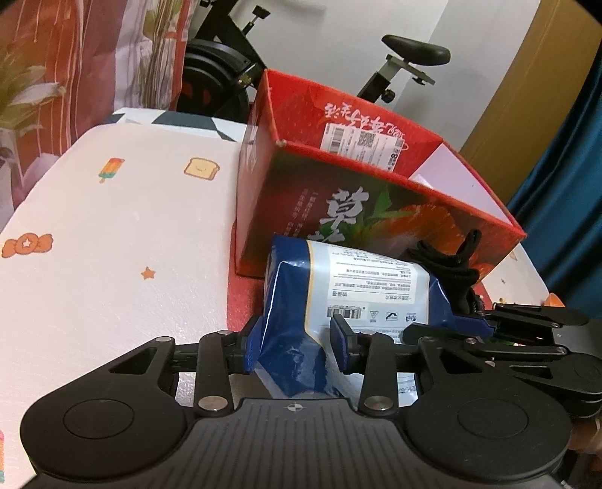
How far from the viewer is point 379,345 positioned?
0.090 metres

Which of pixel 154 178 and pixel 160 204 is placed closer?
pixel 160 204

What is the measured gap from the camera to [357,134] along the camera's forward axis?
367 mm

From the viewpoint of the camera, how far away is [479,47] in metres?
0.603

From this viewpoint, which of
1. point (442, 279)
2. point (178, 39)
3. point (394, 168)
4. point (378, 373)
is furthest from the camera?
point (178, 39)

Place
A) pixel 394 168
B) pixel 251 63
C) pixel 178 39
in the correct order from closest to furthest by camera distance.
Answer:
pixel 394 168 < pixel 178 39 < pixel 251 63

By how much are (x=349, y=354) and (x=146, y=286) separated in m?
0.168

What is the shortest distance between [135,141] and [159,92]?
318 mm

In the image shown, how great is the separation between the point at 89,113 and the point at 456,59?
3.642 feet

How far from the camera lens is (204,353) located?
0.082 metres

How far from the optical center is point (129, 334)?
0.550ft

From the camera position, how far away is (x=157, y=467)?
0.035m

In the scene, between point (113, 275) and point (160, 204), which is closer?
point (113, 275)

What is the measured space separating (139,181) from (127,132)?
0.428 ft

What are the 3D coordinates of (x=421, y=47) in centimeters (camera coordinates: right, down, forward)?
(39.7, -65.2, 64.7)

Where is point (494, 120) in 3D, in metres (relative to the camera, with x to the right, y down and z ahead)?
(0.569, -0.382, 0.589)

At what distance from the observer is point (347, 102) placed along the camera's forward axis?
0.331 m

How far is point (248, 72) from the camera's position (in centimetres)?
72.8

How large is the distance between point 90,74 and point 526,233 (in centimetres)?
122.5

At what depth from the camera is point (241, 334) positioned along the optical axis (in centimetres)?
10.5

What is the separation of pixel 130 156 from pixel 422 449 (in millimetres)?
375

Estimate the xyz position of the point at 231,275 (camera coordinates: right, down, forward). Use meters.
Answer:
(-0.054, 0.018, 0.233)

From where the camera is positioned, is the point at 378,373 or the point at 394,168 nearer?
the point at 378,373
